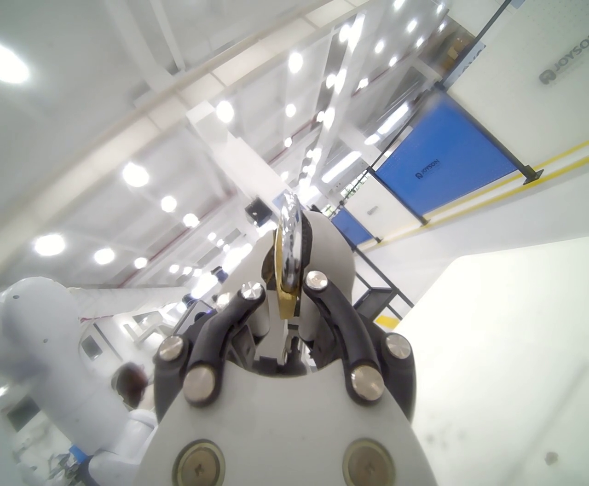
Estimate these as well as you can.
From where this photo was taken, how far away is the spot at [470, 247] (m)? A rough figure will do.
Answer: Approximately 1.83 m
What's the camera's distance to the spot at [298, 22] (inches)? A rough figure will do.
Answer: Approximately 122 in
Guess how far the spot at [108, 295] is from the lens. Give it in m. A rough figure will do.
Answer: Approximately 4.53 m
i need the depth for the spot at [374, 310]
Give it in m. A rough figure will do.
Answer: Approximately 1.22 m
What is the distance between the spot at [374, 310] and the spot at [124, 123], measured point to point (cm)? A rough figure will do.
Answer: Approximately 348 cm
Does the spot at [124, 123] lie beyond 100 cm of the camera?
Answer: Yep
